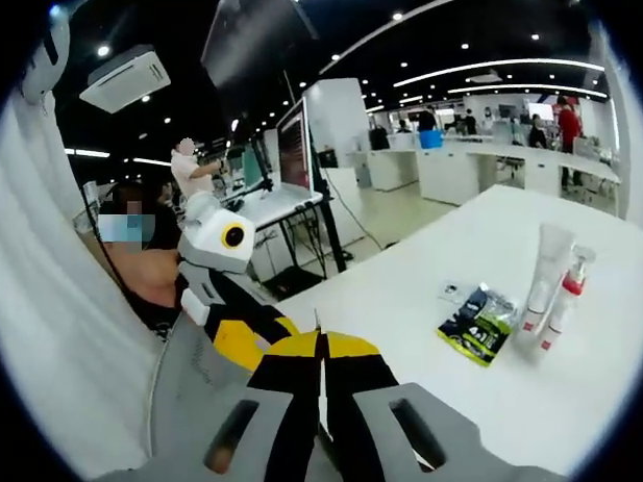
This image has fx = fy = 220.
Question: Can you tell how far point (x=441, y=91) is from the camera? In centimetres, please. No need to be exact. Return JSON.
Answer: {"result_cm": 417}

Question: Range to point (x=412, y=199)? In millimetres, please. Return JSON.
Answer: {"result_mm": 3011}

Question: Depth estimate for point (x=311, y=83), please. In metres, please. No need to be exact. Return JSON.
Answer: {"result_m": 4.10}

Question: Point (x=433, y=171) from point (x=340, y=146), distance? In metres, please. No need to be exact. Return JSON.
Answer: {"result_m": 2.25}

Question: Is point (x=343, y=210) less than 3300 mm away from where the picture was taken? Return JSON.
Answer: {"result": true}

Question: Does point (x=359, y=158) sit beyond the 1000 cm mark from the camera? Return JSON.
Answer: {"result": false}

